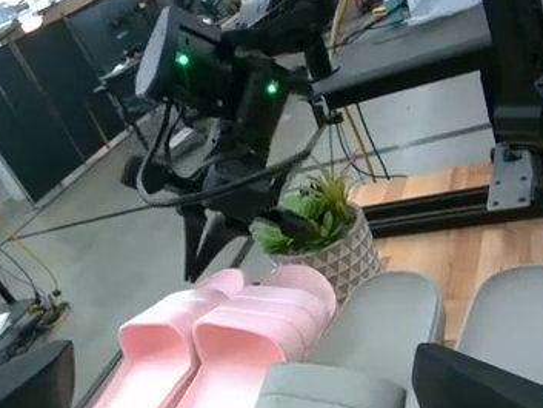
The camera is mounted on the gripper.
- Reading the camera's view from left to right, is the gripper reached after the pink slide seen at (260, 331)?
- No.
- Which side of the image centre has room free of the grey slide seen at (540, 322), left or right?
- Left.
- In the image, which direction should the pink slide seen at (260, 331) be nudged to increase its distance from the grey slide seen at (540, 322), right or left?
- Left.
